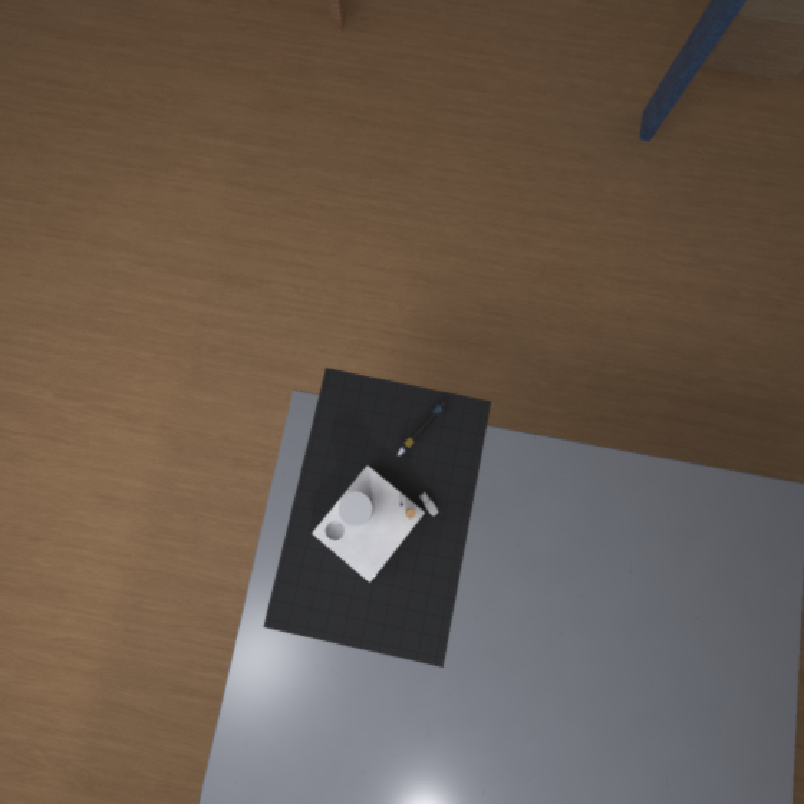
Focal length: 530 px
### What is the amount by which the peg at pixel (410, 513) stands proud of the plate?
2 inches

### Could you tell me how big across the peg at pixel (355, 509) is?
2 inches

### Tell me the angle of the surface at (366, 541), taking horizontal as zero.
0°

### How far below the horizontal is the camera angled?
80°

